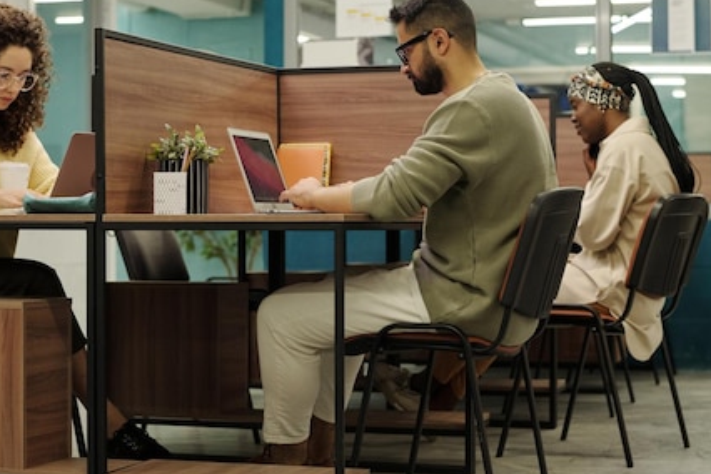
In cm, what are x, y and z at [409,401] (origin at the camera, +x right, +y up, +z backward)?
(18, -54, -467)

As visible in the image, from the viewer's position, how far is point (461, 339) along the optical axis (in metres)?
3.37

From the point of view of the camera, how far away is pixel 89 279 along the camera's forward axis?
335cm

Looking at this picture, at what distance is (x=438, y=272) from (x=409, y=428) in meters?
0.95

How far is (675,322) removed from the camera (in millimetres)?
7444

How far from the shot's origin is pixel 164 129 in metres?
3.67

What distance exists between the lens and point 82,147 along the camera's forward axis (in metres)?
3.53

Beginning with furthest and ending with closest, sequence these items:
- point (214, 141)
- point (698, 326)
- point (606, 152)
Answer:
point (698, 326), point (606, 152), point (214, 141)

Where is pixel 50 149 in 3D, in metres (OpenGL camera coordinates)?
(-1.91, 0.55, -8.87)

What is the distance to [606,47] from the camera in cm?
754

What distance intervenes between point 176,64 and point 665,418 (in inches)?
104

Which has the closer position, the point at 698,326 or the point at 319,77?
the point at 319,77

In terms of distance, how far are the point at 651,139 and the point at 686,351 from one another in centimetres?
274

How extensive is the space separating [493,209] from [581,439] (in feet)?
5.60

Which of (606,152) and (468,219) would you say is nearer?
(468,219)

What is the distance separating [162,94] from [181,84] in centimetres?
13

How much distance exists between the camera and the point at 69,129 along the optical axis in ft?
29.7

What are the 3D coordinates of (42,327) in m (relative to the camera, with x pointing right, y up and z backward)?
(-0.75, -0.22, -3.41)

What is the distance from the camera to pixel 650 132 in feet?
16.4

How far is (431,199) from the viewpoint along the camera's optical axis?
3.27m

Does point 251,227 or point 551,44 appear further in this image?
point 551,44

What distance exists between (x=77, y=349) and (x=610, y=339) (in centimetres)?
296

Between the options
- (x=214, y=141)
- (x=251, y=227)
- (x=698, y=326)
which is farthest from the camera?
(x=698, y=326)
